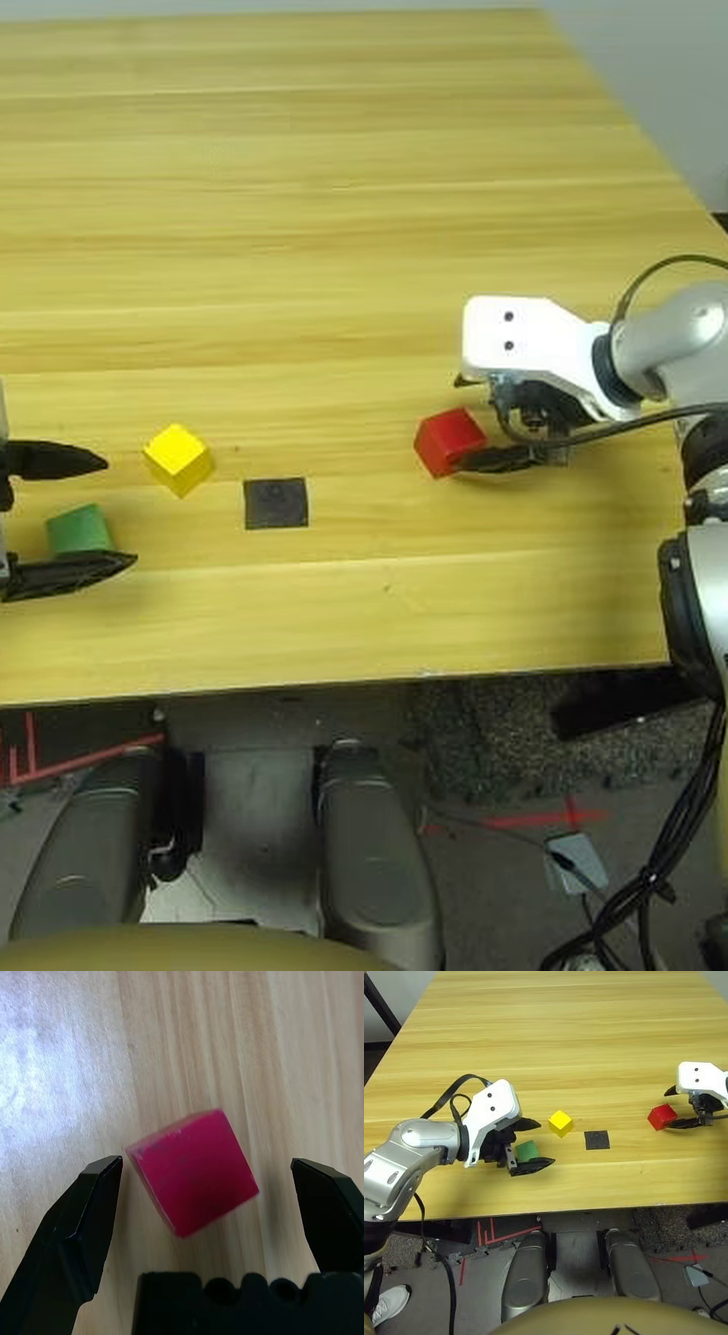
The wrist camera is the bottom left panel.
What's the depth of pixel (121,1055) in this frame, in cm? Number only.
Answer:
15.1
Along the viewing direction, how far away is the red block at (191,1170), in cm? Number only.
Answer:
11.9
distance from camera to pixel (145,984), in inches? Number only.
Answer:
6.0
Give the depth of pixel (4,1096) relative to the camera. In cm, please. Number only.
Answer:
13.7
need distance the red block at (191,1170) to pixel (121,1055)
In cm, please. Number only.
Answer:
7.3
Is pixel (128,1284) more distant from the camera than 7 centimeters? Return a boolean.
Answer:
True
